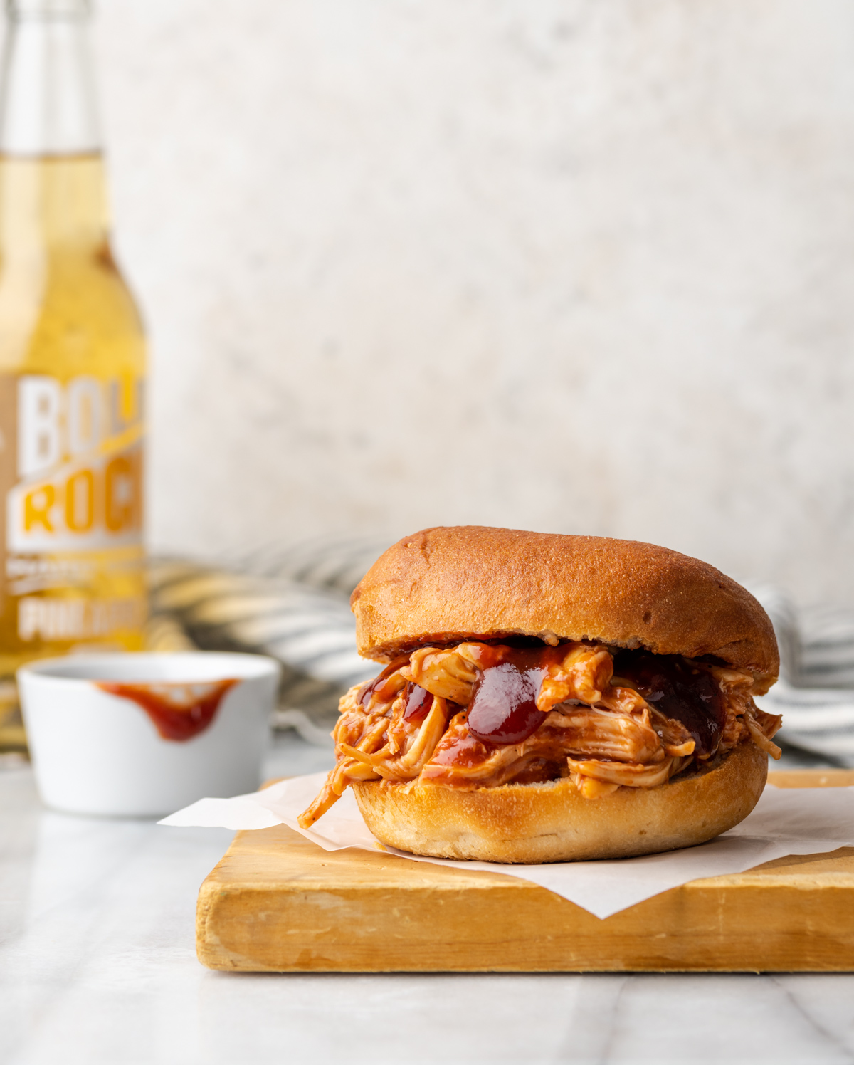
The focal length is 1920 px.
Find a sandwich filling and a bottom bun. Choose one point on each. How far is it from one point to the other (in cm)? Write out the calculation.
Sandwich filling: at (538, 717), depth ≈ 45.6 cm
Bottom bun: at (563, 814), depth ≈ 44.9 cm
Difference in the image plane ≈ 2.3 cm
Depth difference = 45.6 - 44.9 = 0.7 cm
Distance = √(difference in the image plane² + depth difference²) = √(2.3² + 0.7²) = 2.4 cm
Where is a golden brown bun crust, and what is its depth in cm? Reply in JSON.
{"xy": [558, 596], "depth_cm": 45.1}
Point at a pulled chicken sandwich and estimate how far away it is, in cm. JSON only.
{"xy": [551, 697], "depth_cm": 44.7}
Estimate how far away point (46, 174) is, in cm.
69.2
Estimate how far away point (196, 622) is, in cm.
75.7
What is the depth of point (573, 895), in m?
0.430
